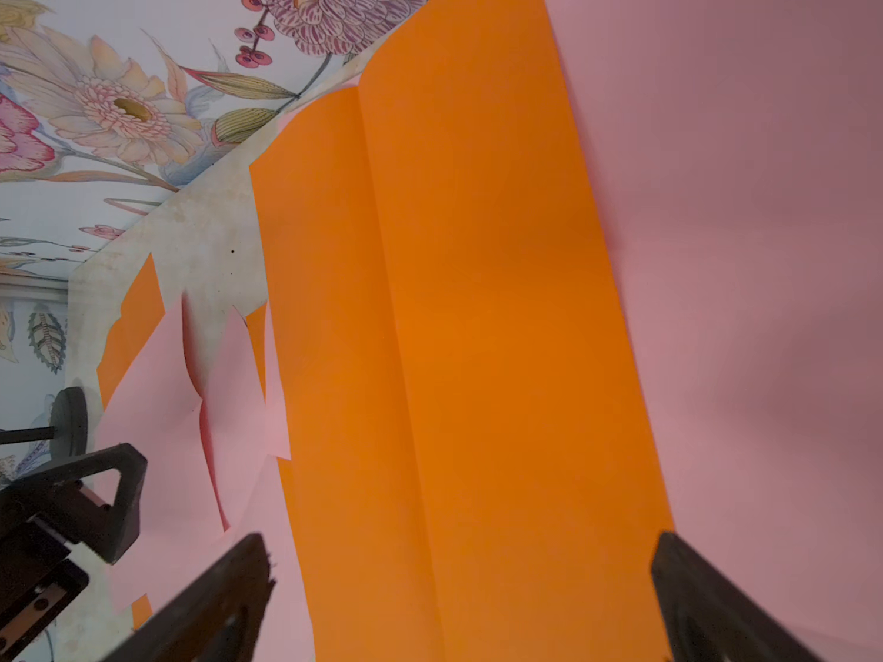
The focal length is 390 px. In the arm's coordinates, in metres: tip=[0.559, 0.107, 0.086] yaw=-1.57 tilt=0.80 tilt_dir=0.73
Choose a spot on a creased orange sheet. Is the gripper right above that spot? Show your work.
Creased orange sheet: at (473, 488)
Spot straight below the gripper: (555, 501)
Error right in the image ≈ -0.036 m
Error up in the image ≈ -0.002 m
Image right, in the arm's axes = (cos(yaw), sin(yaw)) = (cos(-1.57), sin(-1.57)) = (0.001, -1.000)
Image up, in the arm's axes = (-sin(yaw), cos(yaw)) = (1.000, 0.001)
Move = error right × image right + error up × image up = -0.036 × (0.001, -1.000) + (-0.002) × (1.000, 0.001) = (-0.002, 0.036) m
Goal = tip + move = (0.559, 0.107) + (-0.002, 0.036) = (0.557, 0.143) m
Distance to move = √((-0.002)² + 0.036²) = 0.036 m
Lined up (within 0.02 m)? 0.036 ≥ 0.02, so no
